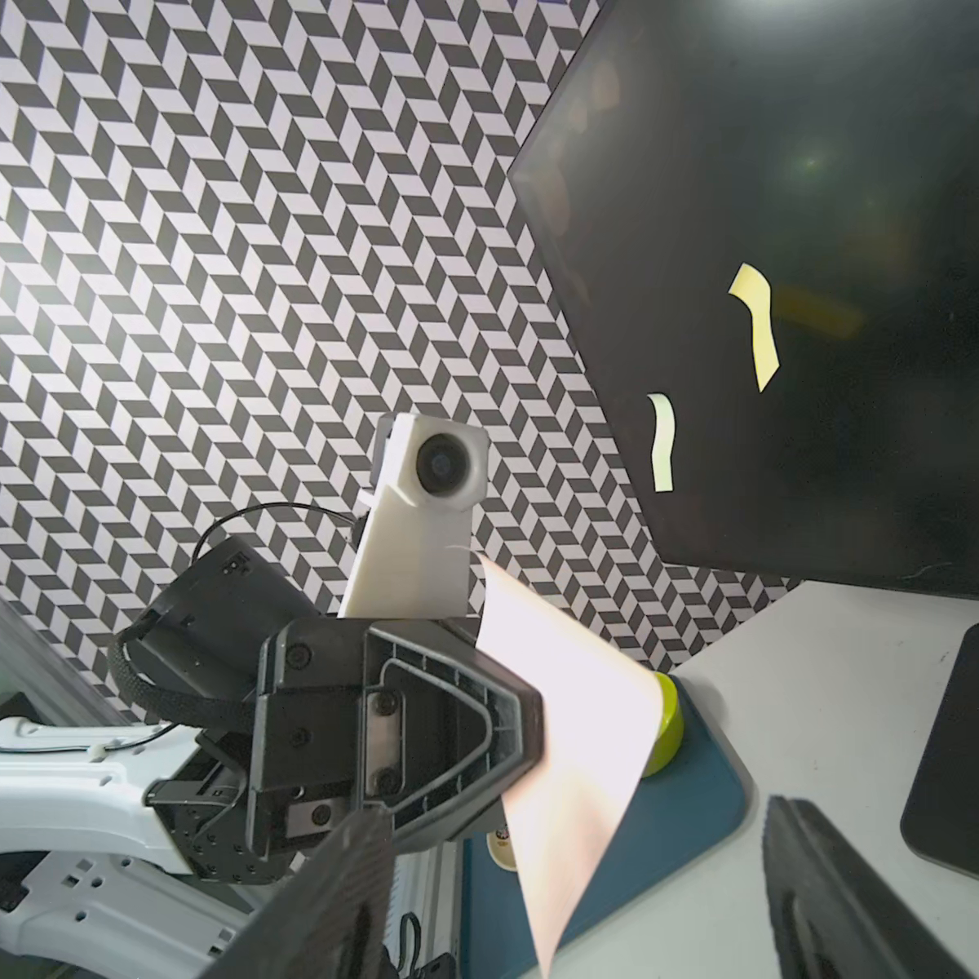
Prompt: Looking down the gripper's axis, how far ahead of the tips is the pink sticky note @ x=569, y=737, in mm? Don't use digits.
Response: thirty-two millimetres

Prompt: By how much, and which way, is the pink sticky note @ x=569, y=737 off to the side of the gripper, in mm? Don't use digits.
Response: four millimetres to the right

